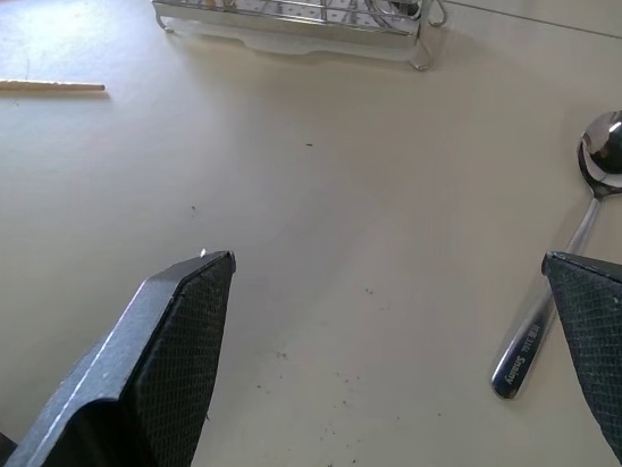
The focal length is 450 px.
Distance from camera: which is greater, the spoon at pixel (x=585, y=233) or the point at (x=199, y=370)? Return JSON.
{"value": "spoon at pixel (x=585, y=233)"}
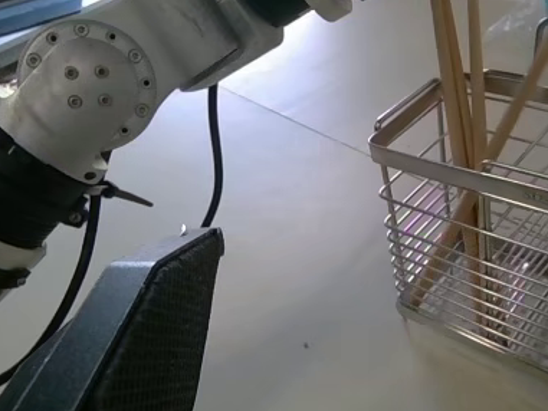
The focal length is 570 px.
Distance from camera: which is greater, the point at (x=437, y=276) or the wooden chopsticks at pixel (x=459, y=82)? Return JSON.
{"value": "point at (x=437, y=276)"}
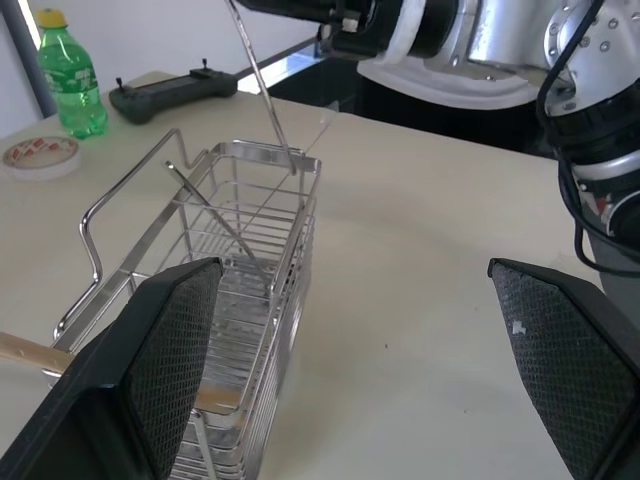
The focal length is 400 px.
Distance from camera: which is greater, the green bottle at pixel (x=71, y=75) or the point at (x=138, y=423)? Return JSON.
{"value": "green bottle at pixel (x=71, y=75)"}
